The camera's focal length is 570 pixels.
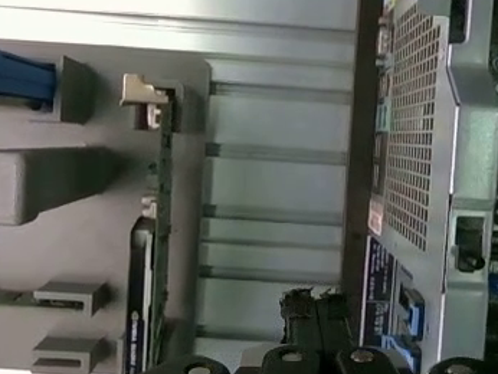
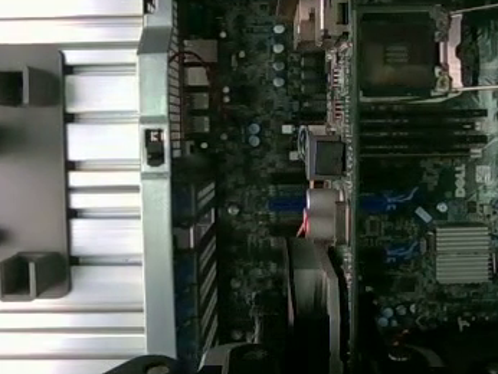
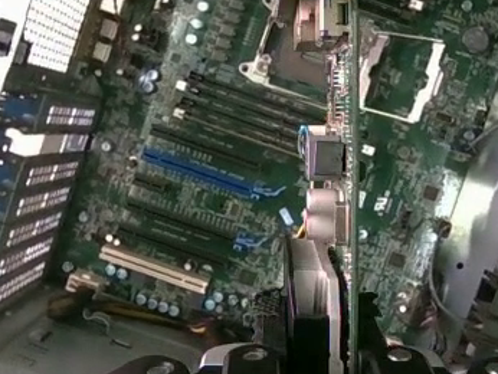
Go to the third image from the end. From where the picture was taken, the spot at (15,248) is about 0.375 meters away.
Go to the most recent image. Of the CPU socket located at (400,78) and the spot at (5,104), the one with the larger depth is the CPU socket located at (400,78).
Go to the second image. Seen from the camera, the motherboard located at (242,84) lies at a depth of 0.444 meters.
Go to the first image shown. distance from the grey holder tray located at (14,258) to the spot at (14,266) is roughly 0.006 meters
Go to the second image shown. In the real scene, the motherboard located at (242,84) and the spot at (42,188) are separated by 0.188 meters, point to point.
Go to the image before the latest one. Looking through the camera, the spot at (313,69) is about 0.437 meters away.
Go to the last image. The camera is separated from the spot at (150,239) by 0.449 meters.
